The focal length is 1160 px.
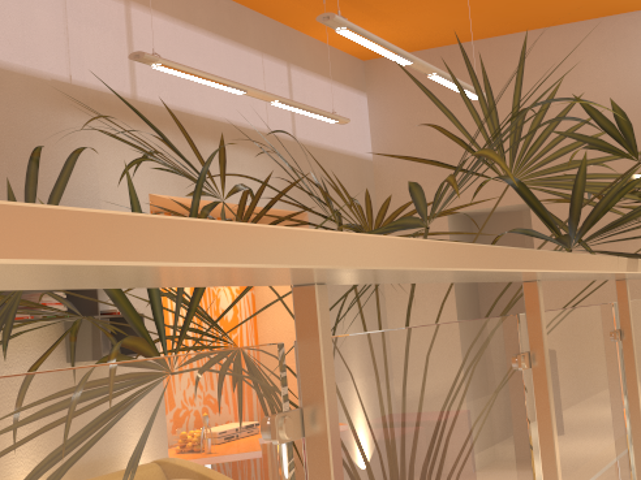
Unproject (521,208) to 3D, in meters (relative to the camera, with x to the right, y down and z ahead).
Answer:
(2.08, -0.33, 11.98)

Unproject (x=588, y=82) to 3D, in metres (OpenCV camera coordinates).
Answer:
(2.59, -1.52, 11.16)

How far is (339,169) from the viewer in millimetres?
11166

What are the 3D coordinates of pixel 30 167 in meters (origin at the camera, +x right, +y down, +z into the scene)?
(-0.67, -0.17, 2.65)

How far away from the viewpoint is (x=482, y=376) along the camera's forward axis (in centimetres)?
187

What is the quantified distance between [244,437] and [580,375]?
1596 mm

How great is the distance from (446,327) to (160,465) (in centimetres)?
82

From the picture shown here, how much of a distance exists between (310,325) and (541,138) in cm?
280

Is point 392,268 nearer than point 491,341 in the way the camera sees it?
Yes

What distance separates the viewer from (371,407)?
4.67 feet

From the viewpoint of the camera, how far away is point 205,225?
28.3 inches

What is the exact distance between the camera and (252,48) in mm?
9686

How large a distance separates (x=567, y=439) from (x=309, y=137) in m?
8.34

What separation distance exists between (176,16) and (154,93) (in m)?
0.75

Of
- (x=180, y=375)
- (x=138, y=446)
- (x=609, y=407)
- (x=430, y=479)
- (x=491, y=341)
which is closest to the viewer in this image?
(x=138, y=446)

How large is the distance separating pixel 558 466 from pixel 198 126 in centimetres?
683

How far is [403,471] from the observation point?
4.91 feet

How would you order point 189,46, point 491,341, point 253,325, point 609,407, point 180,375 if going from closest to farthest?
point 180,375 → point 491,341 → point 609,407 → point 189,46 → point 253,325

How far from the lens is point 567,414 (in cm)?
241

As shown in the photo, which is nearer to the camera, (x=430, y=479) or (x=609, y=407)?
(x=430, y=479)

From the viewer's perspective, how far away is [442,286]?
11692 mm

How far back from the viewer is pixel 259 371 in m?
1.16

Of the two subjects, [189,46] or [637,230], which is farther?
[637,230]
